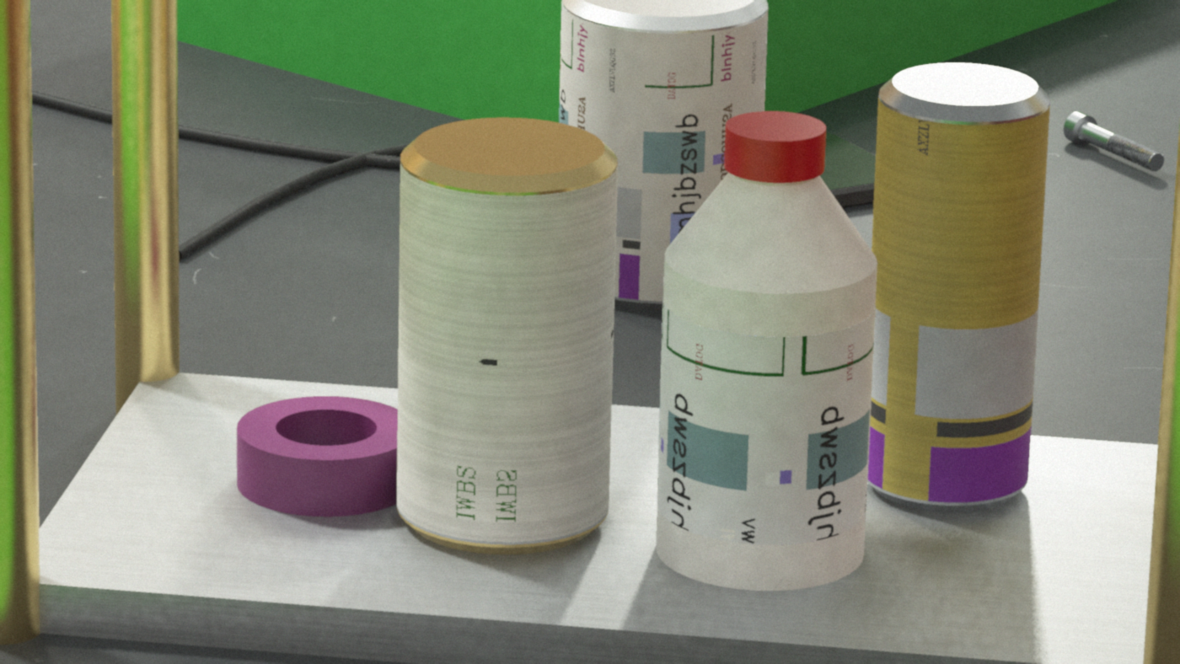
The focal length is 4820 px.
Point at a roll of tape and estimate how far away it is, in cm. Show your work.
Pixel: (319, 456)
Endpoints: (237, 456), (396, 456)
Size in the image = 396 - 237 = 159 px
Actual size ≈ 5.1 cm
Depth = focal length × actual size / size in the image = 4820 × 5.1 / 159 = 154.6 cm
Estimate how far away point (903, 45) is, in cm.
201.8
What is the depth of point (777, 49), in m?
1.949
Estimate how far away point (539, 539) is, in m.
1.473
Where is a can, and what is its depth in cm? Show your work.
Pixel: (506, 334)
Endpoints: (502, 554), (510, 118)
Size in the image = √((510 - 502)² + (554 - 118)²) = 436 px
Actual size ≈ 13.4 cm
Depth = focal length × actual size / size in the image = 4820 × 13.4 / 436 = 148.1 cm
